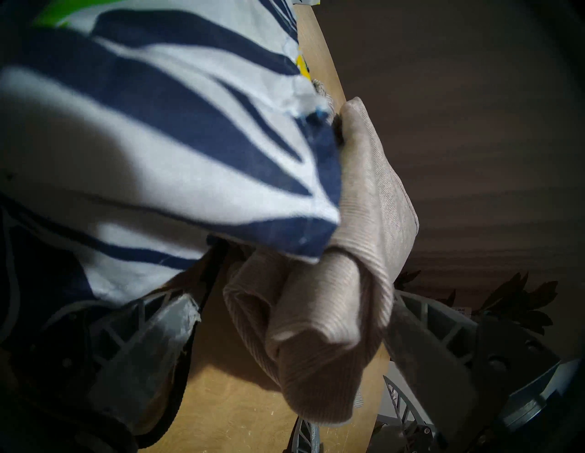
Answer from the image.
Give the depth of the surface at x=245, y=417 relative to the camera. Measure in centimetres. 14.5 centimetres
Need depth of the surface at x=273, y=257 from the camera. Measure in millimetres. 85 millimetres
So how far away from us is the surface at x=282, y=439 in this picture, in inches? 7.1 inches
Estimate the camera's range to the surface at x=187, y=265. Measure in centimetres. 6.8 centimetres
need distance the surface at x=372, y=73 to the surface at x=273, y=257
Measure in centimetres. 89.4 centimetres
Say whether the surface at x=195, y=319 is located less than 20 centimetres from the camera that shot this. yes
